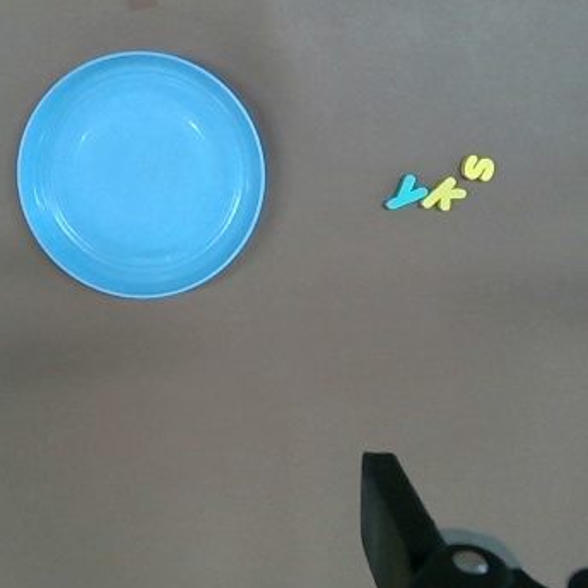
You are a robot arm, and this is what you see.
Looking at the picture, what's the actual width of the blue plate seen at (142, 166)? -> 19.6 cm.
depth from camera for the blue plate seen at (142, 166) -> 54.4 cm.
